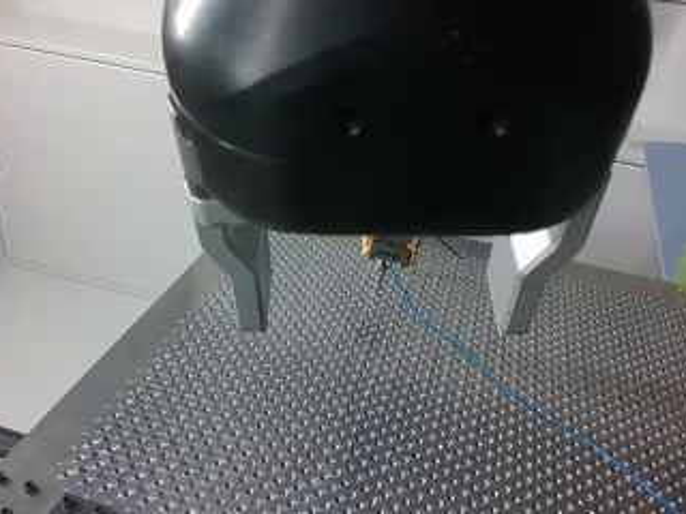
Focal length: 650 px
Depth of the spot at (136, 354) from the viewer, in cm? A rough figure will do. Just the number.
74
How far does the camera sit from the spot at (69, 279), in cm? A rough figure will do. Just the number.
208
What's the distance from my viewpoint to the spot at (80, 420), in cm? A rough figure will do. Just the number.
64
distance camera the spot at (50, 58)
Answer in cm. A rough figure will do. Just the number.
170
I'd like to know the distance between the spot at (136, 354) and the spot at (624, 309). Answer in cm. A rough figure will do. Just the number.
68
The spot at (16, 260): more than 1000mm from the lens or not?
yes
